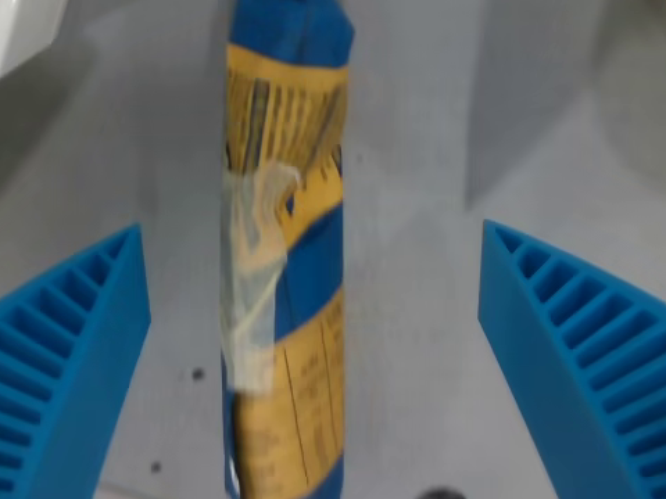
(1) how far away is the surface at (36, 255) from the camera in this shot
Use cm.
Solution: approximately 22.3 cm
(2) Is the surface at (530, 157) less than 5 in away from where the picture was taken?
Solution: no
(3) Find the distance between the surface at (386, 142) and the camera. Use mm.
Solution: approximately 214 mm
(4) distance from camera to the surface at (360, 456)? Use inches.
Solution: approximately 10.1 in
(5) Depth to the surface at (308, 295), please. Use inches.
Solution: approximately 7.9 in
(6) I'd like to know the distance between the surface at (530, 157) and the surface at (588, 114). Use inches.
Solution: approximately 0.7 in
